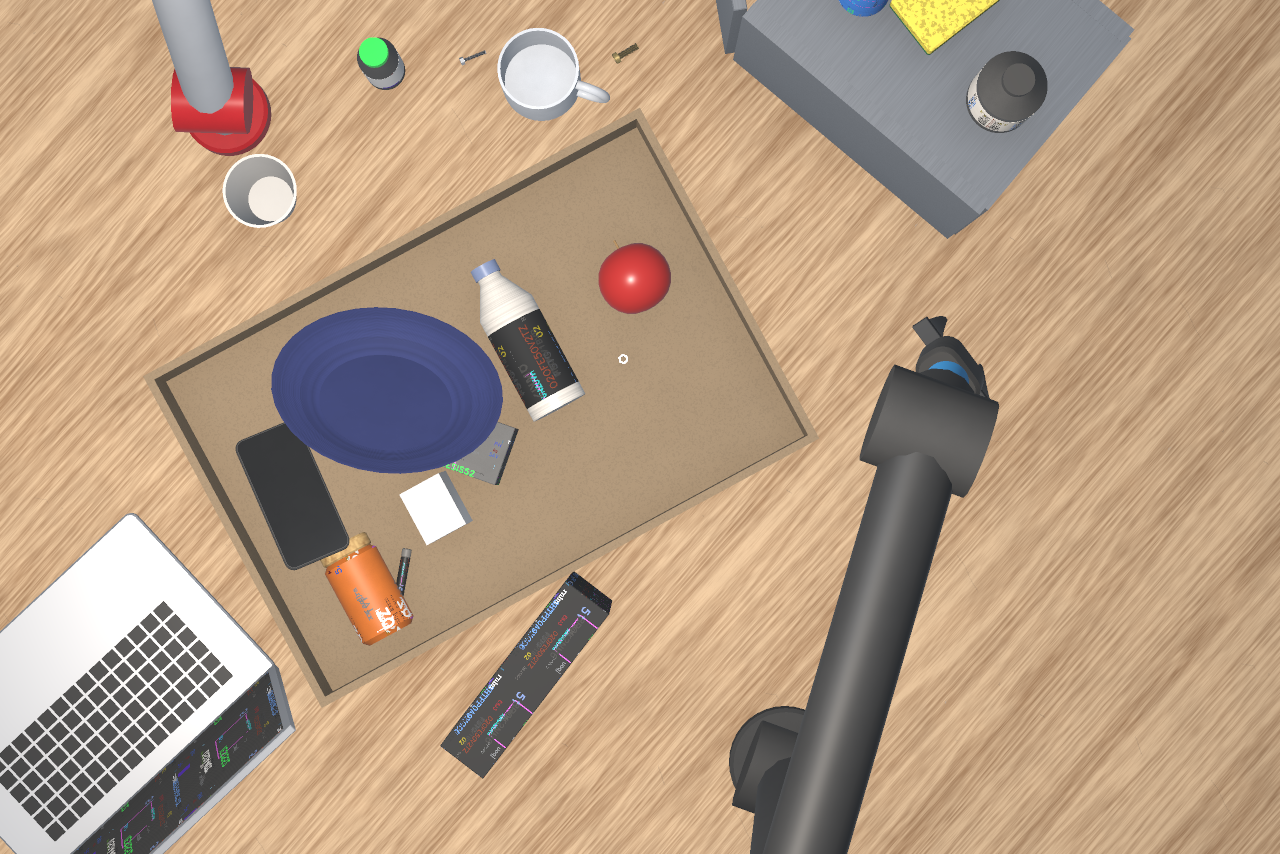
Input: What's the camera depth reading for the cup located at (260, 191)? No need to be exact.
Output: That's 296 cm.
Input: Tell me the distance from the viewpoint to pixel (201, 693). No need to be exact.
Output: 294 cm.
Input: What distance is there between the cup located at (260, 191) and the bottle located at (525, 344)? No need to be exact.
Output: I get 34 cm.
